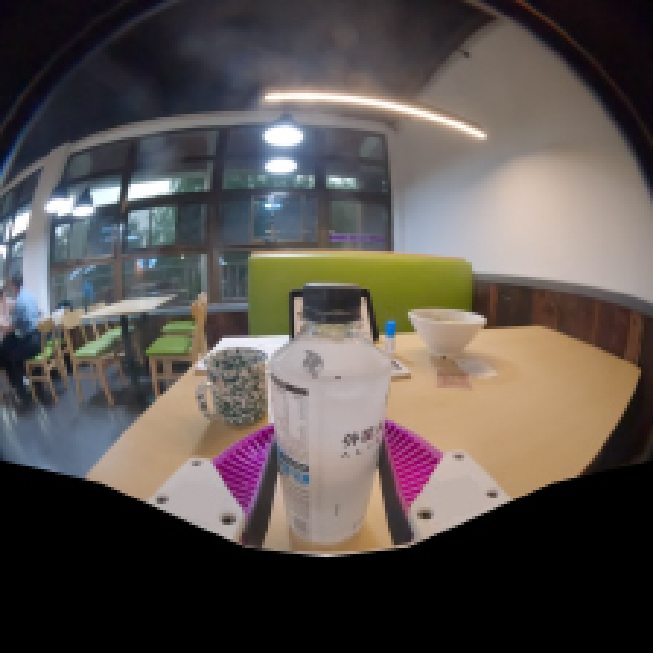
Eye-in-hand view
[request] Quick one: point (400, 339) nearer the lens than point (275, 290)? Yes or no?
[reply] Yes
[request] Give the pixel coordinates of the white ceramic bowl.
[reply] (447, 330)
